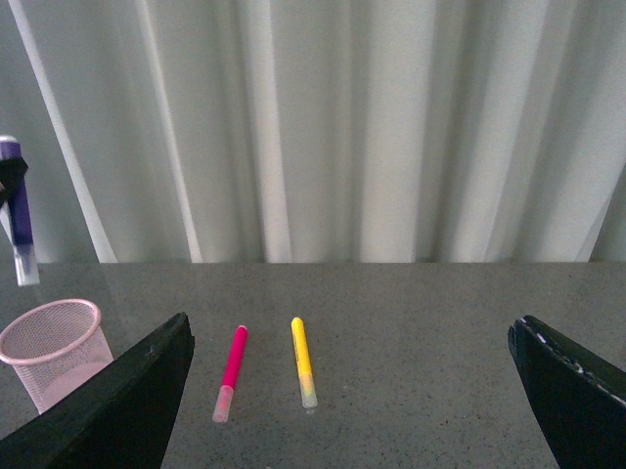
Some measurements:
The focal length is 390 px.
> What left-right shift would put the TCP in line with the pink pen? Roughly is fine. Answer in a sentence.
In the left-right direction, the pink pen is displaced from the claw by 10 cm left.
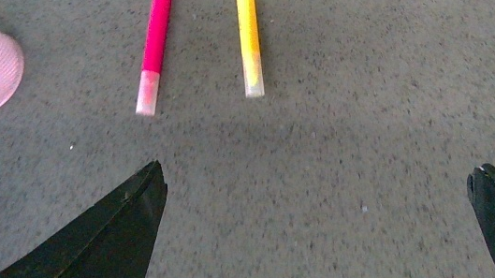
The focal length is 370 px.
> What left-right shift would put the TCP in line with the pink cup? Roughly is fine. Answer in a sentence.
In the left-right direction, the pink cup is displaced from the claw by 25 cm left.
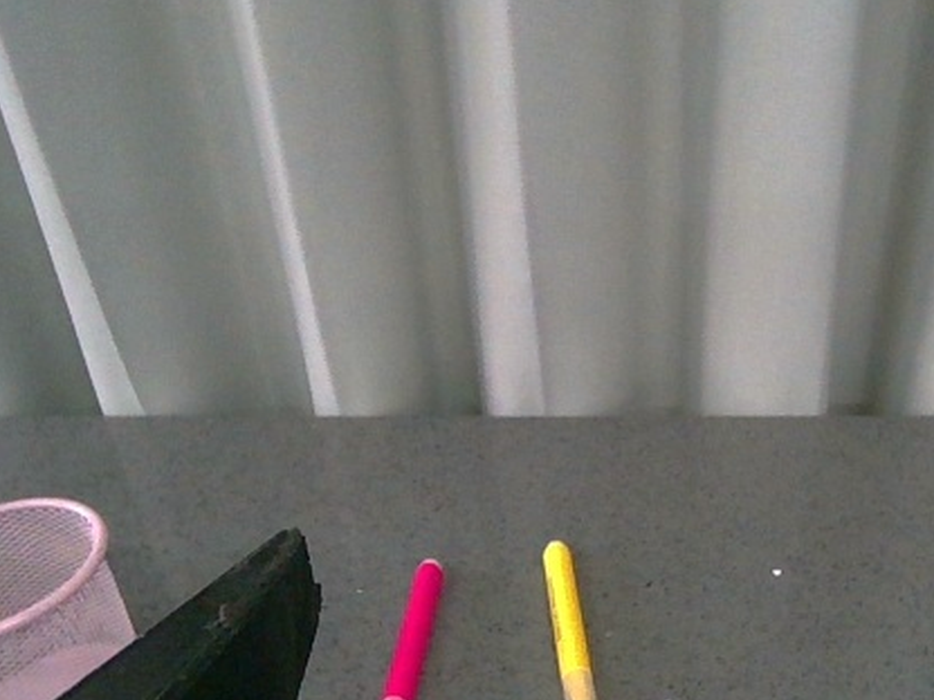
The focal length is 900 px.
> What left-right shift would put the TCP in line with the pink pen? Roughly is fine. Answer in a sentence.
In the left-right direction, the pink pen is displaced from the claw by 10 cm left.
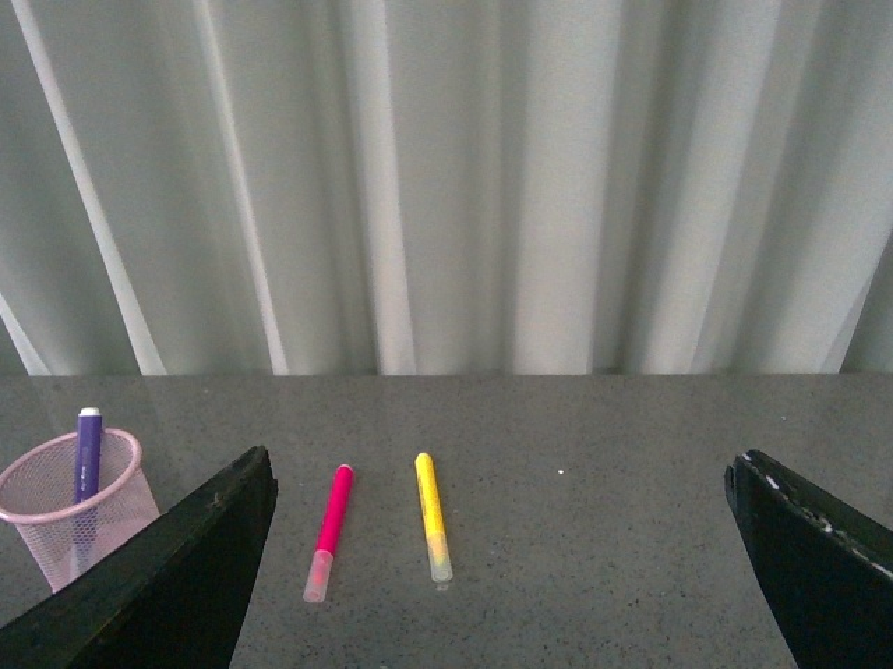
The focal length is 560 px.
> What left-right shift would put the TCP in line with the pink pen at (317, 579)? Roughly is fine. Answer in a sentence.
In the left-right direction, the pink pen is displaced from the claw by 10 cm left.
